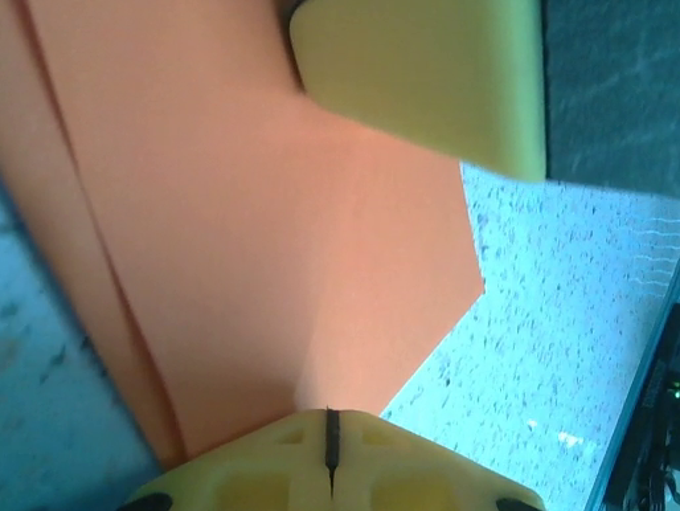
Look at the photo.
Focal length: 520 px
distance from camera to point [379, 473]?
6.9cm.
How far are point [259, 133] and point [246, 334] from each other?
3.2cm.
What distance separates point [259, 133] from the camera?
8.0cm.
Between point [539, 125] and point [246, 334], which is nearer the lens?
Point [539, 125].
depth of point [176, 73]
6.8cm.
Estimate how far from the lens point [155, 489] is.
6.4cm.
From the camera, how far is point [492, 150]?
6.5cm.
